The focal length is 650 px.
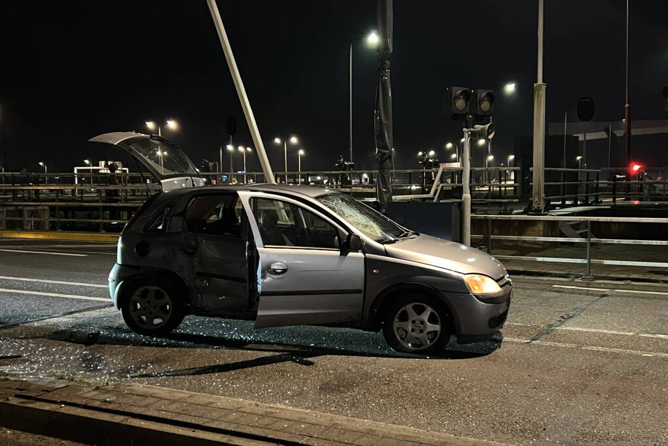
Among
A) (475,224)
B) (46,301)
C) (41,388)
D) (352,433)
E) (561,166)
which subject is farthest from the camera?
(561,166)

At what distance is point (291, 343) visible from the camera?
676cm

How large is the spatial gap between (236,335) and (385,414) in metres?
2.83

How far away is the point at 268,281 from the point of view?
6.27 metres

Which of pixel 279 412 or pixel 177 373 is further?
pixel 177 373

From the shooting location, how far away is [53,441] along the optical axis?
4320mm

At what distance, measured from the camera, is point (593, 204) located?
23328 millimetres

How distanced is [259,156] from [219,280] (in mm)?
7183

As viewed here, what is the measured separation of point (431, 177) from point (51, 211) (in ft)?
56.2

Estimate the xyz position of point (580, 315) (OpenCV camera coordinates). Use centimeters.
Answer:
(306, 114, 811)

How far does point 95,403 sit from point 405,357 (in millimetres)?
2853

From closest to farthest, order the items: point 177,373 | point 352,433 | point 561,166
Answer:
point 352,433
point 177,373
point 561,166

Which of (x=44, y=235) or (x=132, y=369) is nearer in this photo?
(x=132, y=369)

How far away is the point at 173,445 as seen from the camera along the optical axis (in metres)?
4.04

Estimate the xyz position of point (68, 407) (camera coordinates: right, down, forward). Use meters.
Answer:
(-1.83, 1.27, 4.49)

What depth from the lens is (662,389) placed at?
17.1 ft

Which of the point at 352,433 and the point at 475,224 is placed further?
the point at 475,224

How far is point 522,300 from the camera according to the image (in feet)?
29.8

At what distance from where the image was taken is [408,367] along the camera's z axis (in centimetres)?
586

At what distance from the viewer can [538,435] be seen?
167 inches

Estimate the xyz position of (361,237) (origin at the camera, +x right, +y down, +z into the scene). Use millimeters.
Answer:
(266, 140, 6352)

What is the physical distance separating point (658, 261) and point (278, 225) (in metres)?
9.81

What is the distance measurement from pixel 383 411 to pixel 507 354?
2.08 metres
